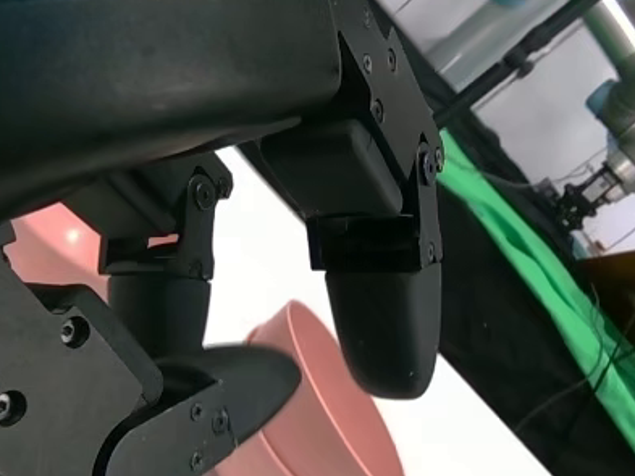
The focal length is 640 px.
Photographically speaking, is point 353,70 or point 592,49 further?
point 592,49

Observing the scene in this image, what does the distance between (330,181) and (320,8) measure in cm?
4.1

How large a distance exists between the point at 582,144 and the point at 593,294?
0.822m

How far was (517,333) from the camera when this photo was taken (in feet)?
3.053

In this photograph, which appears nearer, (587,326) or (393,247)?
(393,247)

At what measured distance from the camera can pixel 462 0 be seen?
2577 mm

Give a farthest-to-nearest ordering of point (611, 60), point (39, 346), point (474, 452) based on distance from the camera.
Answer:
point (611, 60) > point (474, 452) > point (39, 346)

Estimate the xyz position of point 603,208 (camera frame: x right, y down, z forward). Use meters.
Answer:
(0.834, -0.085, 1.825)

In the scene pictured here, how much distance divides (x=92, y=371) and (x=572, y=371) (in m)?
0.980

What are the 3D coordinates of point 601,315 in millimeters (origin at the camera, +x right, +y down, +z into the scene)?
(519, 142, 1136)

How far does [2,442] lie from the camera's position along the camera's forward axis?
0.077 meters

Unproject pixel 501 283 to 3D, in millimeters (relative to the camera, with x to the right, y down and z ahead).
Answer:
(268, 66, 917)

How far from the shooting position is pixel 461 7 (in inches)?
101.94

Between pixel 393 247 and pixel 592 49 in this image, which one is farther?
pixel 592 49

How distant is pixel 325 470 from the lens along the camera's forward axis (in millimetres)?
289

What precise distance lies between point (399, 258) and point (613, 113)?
1299 mm

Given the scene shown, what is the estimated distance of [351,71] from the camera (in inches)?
4.69

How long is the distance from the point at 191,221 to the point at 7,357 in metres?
0.067

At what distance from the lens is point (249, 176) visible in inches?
23.89

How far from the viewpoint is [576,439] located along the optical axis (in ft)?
3.264

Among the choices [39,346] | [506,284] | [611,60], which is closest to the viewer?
[39,346]

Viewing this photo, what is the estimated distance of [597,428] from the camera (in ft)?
3.230
